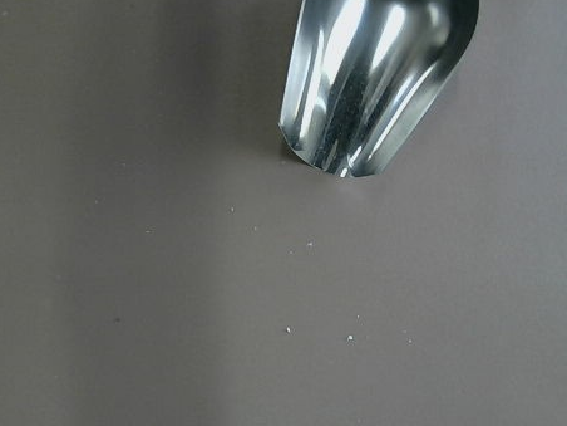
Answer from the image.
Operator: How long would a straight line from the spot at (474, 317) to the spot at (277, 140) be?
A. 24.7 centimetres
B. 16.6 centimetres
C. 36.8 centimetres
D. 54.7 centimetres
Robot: B.
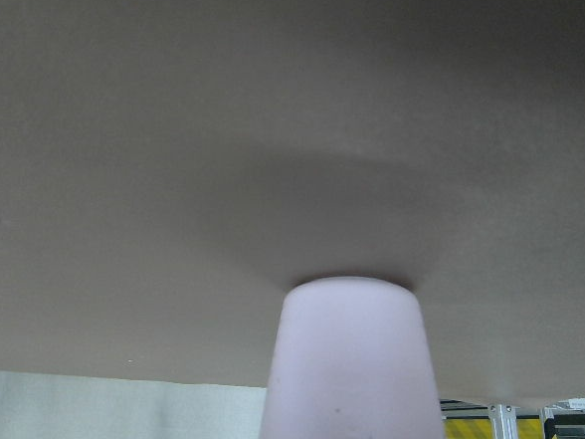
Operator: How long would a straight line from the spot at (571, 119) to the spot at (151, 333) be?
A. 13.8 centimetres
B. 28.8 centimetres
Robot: B.
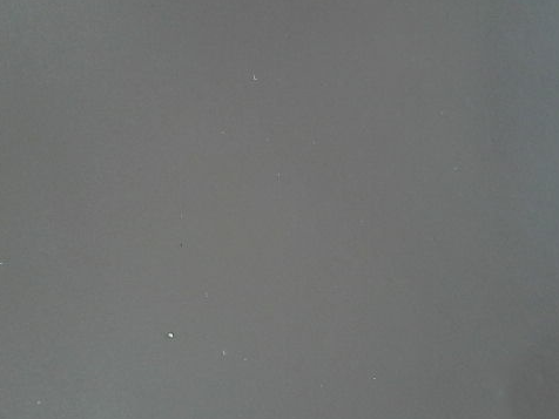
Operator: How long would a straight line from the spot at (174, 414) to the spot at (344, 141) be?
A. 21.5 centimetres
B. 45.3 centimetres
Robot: A.
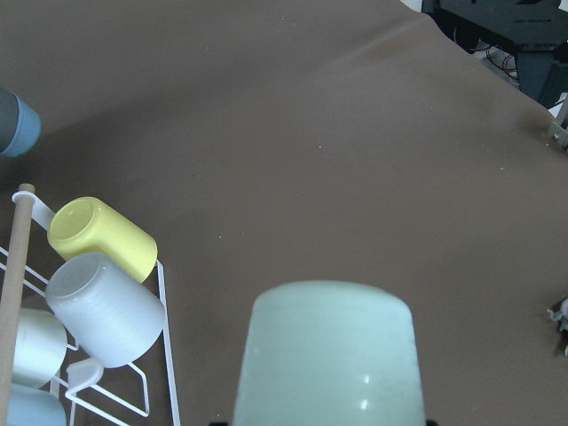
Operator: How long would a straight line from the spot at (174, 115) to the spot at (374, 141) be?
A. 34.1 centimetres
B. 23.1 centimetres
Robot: A.
